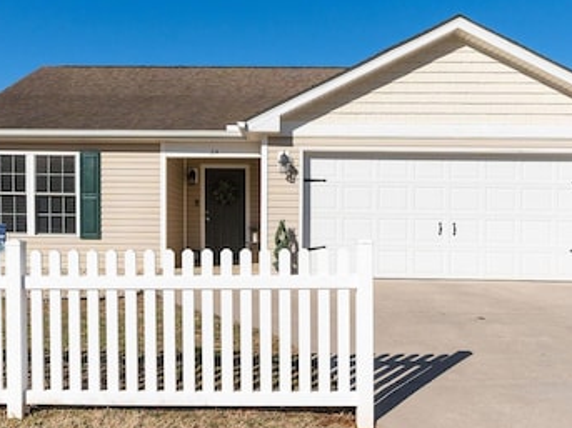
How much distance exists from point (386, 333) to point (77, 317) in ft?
10.3

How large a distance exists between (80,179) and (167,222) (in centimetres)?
175

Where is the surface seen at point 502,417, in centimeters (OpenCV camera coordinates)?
(138, 129, 346)

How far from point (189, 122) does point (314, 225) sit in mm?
3082

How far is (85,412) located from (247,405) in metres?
1.05

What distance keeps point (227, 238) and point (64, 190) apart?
144 inches

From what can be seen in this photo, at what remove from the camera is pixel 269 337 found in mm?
3440

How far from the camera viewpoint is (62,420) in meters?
3.28

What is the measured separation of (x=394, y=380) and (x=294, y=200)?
4.81 metres

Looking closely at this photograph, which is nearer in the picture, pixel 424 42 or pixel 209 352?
pixel 209 352

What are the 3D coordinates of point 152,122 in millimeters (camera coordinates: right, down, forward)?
(-2485, -1717, 9431)

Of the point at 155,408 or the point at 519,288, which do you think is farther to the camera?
the point at 519,288

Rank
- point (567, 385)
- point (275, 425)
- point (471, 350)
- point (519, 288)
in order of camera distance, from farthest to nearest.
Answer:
point (519, 288)
point (471, 350)
point (567, 385)
point (275, 425)

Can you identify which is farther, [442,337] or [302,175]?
[302,175]

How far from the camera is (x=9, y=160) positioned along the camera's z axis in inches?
362

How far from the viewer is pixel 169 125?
9.32 meters

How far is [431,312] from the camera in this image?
6430mm

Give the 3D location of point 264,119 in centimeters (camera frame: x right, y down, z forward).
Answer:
(-36, -156, 829)

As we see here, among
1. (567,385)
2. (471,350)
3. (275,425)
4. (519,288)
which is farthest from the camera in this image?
(519,288)

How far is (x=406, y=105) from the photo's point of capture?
8.56 metres

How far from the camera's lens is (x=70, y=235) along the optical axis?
938 cm

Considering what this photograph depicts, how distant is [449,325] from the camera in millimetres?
5794

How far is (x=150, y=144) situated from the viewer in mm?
9438
